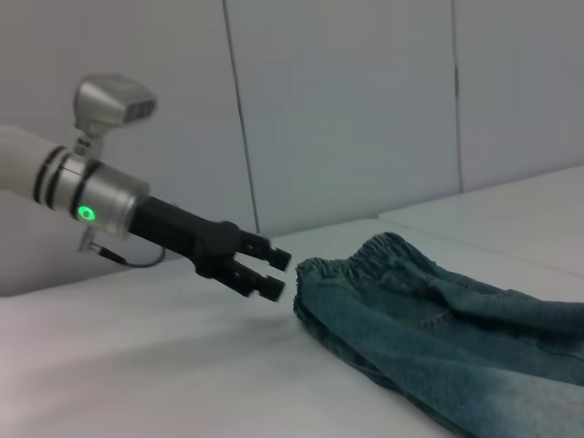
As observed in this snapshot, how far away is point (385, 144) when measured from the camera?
91.5cm

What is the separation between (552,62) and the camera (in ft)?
3.334

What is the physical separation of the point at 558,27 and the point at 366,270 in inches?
27.88

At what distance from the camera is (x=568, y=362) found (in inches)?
15.62

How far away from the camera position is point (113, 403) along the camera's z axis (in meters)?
0.424

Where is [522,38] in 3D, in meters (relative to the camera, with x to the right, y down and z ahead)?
(0.390, -0.316, 0.971)

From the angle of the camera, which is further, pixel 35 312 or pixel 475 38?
pixel 475 38

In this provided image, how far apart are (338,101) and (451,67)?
21.3cm

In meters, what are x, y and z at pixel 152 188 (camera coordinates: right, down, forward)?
(-0.206, -0.045, 0.786)

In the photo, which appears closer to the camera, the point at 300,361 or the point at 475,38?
the point at 300,361

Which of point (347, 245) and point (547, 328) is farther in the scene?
point (347, 245)

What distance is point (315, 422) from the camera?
367 millimetres

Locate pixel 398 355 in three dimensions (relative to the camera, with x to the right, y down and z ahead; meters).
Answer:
(0.075, 0.101, 0.414)

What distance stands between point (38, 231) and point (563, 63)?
932 millimetres

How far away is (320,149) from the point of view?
0.872 m

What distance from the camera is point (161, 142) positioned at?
2.541ft

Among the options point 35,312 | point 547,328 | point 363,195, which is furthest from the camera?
point 363,195

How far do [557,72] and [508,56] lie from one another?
128mm

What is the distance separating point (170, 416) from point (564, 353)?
11.35 inches

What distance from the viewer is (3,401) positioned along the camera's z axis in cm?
44.6

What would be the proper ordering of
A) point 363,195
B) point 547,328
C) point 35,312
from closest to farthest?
point 547,328 < point 35,312 < point 363,195

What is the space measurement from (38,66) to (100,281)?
0.934 feet

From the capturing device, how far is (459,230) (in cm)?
78.5
